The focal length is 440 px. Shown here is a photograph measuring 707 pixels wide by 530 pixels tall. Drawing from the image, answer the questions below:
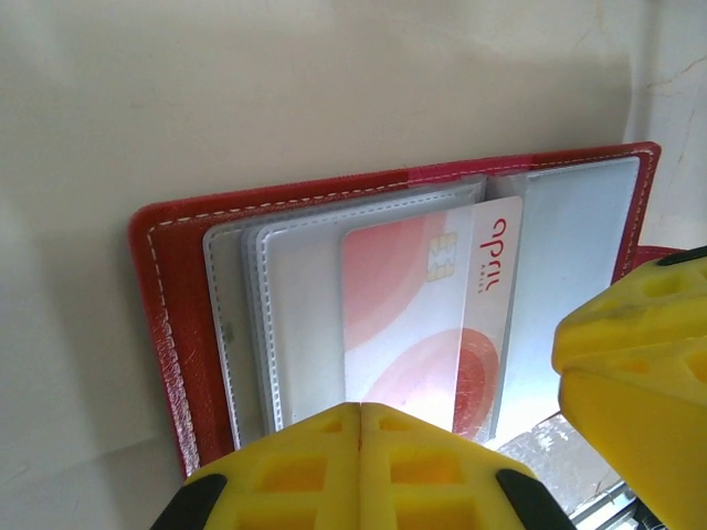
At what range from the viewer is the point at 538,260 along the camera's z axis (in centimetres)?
12.3

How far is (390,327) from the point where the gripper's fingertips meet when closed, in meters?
0.022

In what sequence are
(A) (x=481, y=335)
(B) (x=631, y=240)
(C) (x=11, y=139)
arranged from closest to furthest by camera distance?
(C) (x=11, y=139) → (A) (x=481, y=335) → (B) (x=631, y=240)

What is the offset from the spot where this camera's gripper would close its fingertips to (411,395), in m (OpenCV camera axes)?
(0.013, -0.002, 0.016)

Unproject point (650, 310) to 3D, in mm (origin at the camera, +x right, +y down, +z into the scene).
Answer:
(69, 11, 100)

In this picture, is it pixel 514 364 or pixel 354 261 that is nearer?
pixel 354 261

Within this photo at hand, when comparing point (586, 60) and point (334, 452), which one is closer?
point (334, 452)

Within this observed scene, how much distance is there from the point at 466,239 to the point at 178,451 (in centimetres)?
7.9

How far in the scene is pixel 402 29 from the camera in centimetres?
8.9

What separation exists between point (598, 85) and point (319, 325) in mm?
109

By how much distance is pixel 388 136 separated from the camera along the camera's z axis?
96 millimetres

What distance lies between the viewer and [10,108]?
0.062 metres

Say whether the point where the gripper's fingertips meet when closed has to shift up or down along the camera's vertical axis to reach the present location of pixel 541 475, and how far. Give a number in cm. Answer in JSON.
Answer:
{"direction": "down", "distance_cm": 6.3}

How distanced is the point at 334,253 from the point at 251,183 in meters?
0.021

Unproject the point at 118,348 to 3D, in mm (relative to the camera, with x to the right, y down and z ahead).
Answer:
(-44, 16, 81)

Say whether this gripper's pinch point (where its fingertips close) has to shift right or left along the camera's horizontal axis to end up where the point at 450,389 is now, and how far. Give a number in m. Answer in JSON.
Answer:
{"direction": "right", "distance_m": 0.024}

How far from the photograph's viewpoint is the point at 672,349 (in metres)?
0.084

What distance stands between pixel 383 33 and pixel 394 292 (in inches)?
2.10

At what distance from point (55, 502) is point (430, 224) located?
3.71 inches

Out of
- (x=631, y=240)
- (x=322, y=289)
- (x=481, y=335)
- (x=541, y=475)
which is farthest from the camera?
(x=541, y=475)

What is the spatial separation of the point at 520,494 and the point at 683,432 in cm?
3.6

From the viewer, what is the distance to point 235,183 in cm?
8.2

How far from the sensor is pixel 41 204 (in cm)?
6.8

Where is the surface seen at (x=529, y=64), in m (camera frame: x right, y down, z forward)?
(0.045, -0.051, 0.110)

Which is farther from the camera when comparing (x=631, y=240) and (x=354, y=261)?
(x=631, y=240)

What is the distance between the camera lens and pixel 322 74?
83mm

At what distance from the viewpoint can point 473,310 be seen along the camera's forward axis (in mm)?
113
